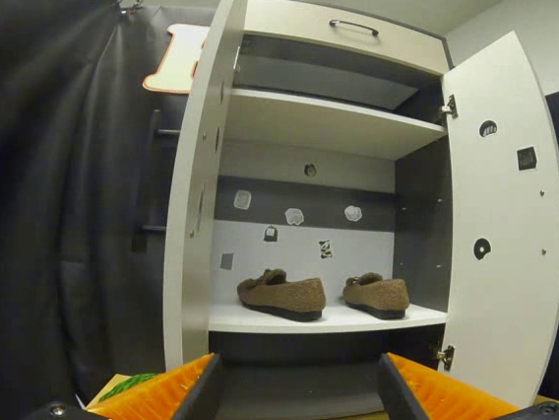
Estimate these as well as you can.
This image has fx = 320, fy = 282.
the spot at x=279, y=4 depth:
55.6 centimetres
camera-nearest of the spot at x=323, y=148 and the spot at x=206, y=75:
the spot at x=206, y=75
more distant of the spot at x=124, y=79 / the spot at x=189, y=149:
the spot at x=124, y=79
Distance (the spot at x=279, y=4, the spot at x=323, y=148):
42.9 centimetres
